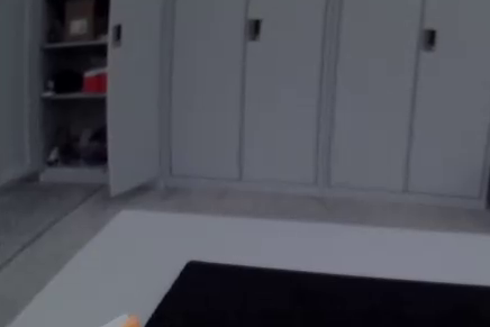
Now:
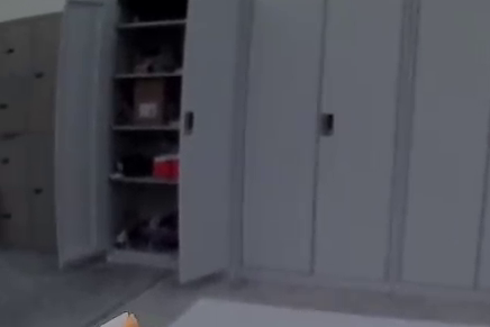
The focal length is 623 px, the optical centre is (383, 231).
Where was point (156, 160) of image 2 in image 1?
[86, 74]
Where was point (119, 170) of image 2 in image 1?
[50, 88]
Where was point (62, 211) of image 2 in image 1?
out of view
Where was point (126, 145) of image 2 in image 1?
[57, 63]
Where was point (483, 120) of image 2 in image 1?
[413, 22]
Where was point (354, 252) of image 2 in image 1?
[282, 156]
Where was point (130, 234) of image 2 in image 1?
[62, 151]
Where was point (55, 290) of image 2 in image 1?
out of view
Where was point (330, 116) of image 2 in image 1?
[258, 21]
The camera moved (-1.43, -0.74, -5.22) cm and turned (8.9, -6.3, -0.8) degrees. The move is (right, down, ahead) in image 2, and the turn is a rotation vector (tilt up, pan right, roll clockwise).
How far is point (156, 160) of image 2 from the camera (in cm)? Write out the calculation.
In image 1: (86, 74)
Lens distortion: too large to triangulate
Depth ≈ 369.6 cm
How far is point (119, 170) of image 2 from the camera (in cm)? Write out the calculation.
In image 1: (50, 88)
Lens distortion: too large to triangulate
Depth ≈ 385.4 cm
